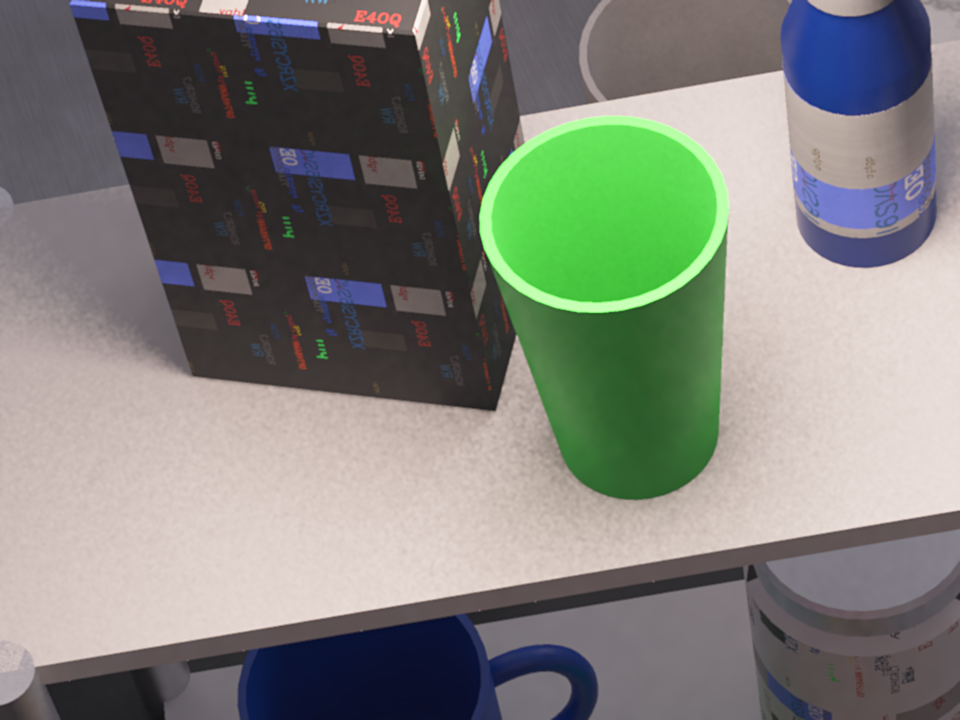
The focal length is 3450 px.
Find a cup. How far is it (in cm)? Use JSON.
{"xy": [612, 245], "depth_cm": 98.0}
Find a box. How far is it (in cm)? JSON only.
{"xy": [318, 185], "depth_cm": 94.8}
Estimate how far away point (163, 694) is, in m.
1.314
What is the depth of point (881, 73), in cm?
96.6
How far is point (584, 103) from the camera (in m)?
2.668
